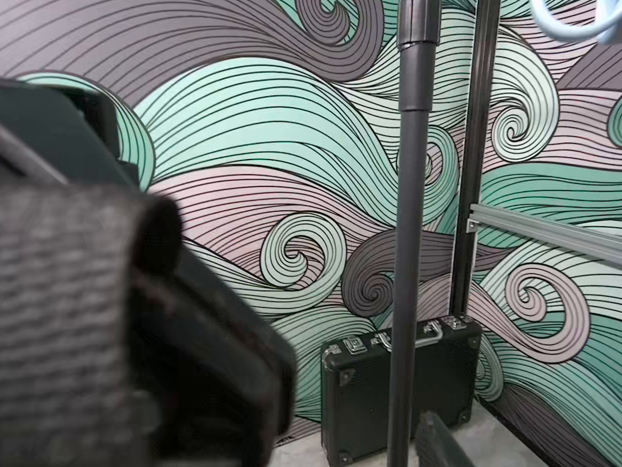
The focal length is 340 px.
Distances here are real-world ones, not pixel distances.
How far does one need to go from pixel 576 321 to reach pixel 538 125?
1.060 ft

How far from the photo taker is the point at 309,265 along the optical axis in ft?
2.054

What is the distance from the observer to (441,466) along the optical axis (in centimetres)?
6.9

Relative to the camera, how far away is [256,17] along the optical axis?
0.493m

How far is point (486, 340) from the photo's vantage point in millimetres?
727

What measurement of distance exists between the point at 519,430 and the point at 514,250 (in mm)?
345

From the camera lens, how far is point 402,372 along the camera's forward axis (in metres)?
0.312

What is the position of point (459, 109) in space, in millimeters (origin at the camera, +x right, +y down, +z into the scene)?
(302, -233, 666)

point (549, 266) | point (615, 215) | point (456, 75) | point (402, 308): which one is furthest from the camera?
point (456, 75)

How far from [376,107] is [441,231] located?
0.980 feet

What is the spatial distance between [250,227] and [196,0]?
30.5 centimetres

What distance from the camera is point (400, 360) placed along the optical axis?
0.310 m

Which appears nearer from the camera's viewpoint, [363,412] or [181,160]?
[181,160]

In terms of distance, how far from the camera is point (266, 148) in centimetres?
54.6

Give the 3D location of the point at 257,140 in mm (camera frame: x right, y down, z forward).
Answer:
(-82, -137, 538)

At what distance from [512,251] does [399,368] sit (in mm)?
470

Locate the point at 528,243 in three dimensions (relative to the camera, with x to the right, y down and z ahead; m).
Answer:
(0.414, 0.019, 0.613)

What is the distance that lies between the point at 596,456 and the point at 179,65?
2.852ft

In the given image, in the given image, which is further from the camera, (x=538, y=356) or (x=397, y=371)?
(x=538, y=356)

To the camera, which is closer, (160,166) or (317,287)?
(160,166)

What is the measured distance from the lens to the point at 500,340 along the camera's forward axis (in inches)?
27.24

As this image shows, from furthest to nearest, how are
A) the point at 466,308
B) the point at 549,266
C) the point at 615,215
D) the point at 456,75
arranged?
the point at 466,308
the point at 456,75
the point at 549,266
the point at 615,215

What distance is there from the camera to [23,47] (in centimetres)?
41.4
